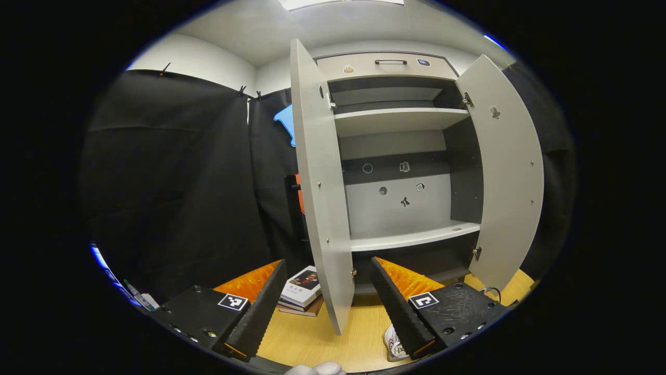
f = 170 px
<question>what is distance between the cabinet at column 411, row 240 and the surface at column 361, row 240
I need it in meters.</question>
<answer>About 0.162 m, straight-line.</answer>
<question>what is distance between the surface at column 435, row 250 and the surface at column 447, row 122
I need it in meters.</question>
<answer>About 0.612 m, straight-line.</answer>
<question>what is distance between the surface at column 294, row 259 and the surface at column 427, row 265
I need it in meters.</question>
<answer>About 0.686 m, straight-line.</answer>
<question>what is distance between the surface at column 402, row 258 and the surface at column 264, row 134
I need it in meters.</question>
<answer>About 1.046 m, straight-line.</answer>
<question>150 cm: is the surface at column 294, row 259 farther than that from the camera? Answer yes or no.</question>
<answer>No.</answer>
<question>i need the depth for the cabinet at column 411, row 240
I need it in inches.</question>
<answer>It's about 16.9 in away.</answer>
